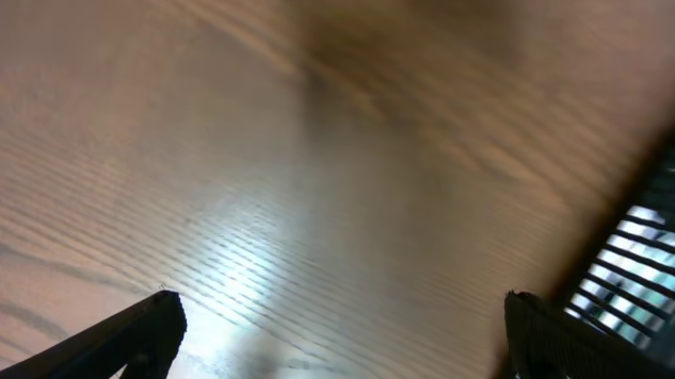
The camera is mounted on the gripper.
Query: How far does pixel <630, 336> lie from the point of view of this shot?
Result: Pixel <630, 336> appears at a camera distance of 19.7 cm.
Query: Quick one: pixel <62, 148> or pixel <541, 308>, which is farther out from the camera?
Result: Of the pair pixel <541, 308> and pixel <62, 148>, the one farther out is pixel <62, 148>.
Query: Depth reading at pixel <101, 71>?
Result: The image puts pixel <101, 71> at a depth of 22.3 cm.
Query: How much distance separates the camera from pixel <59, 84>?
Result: From the lens, pixel <59, 84> is about 22.3 cm away.
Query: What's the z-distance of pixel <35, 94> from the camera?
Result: The distance from the camera to pixel <35, 94> is 22.3 cm.
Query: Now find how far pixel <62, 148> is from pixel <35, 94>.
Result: Taking depth into account, pixel <35, 94> and pixel <62, 148> are 3.7 cm apart.
